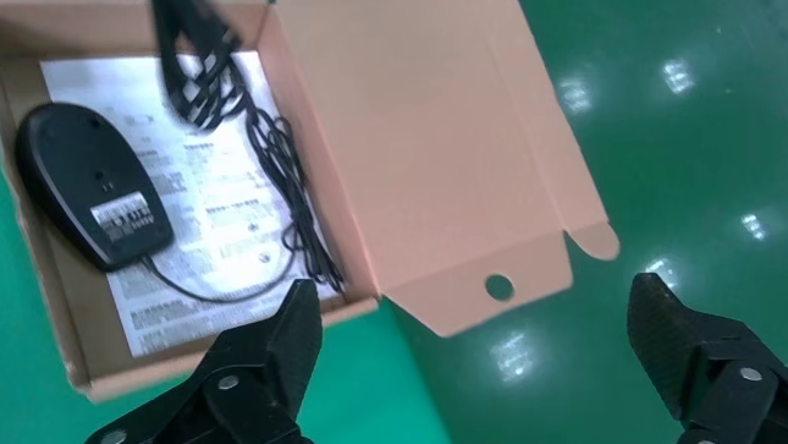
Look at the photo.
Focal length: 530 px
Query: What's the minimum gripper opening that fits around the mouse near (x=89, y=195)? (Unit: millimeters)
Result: around 64mm
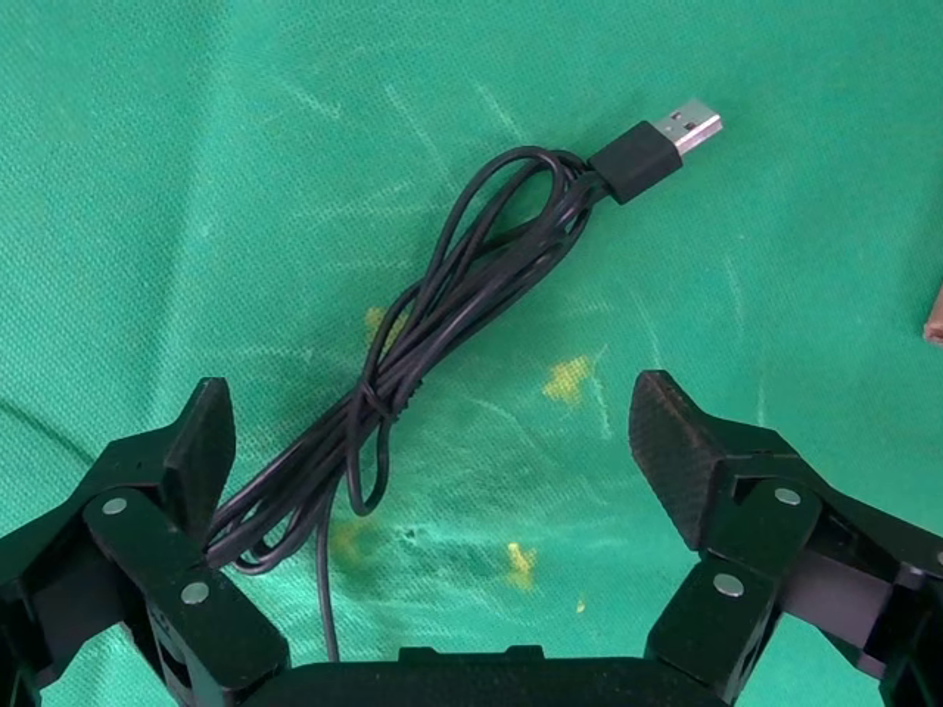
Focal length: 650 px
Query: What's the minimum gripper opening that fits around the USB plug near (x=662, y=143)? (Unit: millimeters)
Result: around 15mm
